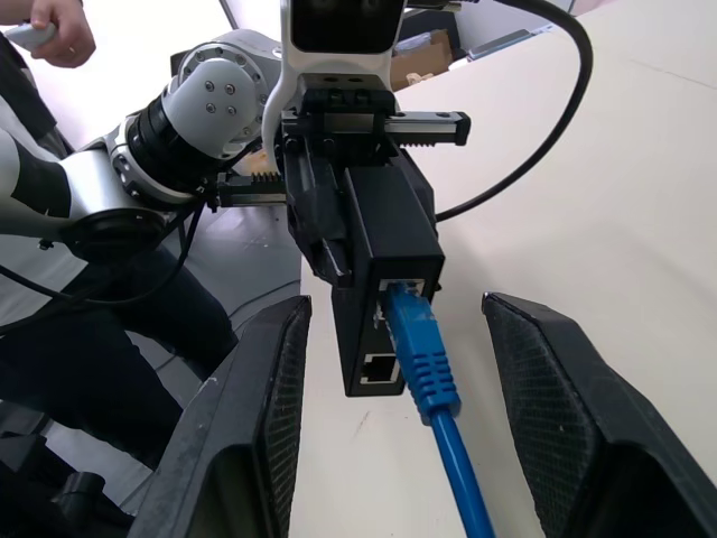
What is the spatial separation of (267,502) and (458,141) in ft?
0.51

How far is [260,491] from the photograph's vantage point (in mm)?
61

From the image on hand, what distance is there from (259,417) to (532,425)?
0.05m

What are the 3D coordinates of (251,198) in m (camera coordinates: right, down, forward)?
(-0.044, -0.030, 0.191)

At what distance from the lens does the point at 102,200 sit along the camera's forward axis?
278 millimetres

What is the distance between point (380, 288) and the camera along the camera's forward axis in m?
0.11

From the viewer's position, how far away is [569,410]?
6.4cm

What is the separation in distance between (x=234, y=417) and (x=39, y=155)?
30.0 cm

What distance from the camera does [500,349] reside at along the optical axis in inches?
4.06

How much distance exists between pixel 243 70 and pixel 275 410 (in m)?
0.22

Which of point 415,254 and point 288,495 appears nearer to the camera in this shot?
point 288,495

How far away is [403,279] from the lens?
0.346ft

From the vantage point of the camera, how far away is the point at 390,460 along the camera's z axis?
8.47 inches

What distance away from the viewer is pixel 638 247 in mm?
265

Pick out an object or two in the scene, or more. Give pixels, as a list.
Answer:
- blue Ethernet cable (431, 370)

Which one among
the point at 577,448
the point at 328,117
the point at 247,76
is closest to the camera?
the point at 577,448

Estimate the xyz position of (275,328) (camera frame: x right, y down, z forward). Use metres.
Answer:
(-0.015, 0.012, 0.086)

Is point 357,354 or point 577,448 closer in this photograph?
point 577,448
